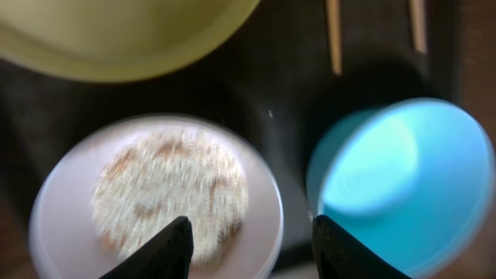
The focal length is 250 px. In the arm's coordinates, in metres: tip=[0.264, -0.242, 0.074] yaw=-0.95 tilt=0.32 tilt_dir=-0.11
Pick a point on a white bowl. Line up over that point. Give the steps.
White bowl: pixel (266, 209)
Where the gripper would land: (226, 170)
Gap right in the image ~ 0.022 m
Gap up in the image ~ -0.021 m
Image right, in the arm's axes = (cos(yaw), sin(yaw)) = (cos(-0.95), sin(-0.95)) = (0.582, -0.813)
Image up, in the arm's axes = (-sin(yaw), cos(yaw)) = (0.813, 0.582)
Move = gap right * image right + gap up * image up = 0.022 * (0.582, -0.813) + (-0.021) * (0.813, 0.582) = (-0.004, -0.030) m
Target = tip + move = (0.264, -0.242) + (-0.004, -0.030) = (0.260, -0.272) m
Length of the move = sqrt((-0.004)**2 + (-0.030)**2) = 0.030 m
Lined up before the move (within 0.02 m)? 0.030 >= 0.02, so no
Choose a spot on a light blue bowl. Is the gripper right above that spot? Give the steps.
Light blue bowl: pixel (403, 178)
Where the gripper would land: (226, 170)
Gap right in the image ~ 0.140 m
Gap up in the image ~ -0.018 m
Image right, in the arm's axes = (cos(yaw), sin(yaw)) = (cos(-0.95), sin(-0.95)) = (0.582, -0.813)
Image up, in the arm's axes = (-sin(yaw), cos(yaw)) = (0.813, 0.582)
Move = gap right * image right + gap up * image up = 0.140 * (0.582, -0.813) + (-0.018) * (0.813, 0.582) = (0.067, -0.124) m
Target = tip + move = (0.264, -0.242) + (0.067, -0.124) = (0.331, -0.366) m
Length of the move = sqrt(0.067**2 + (-0.124)**2) = 0.141 m
Lined up (within 0.02 m)? 0.141 >= 0.02, so no
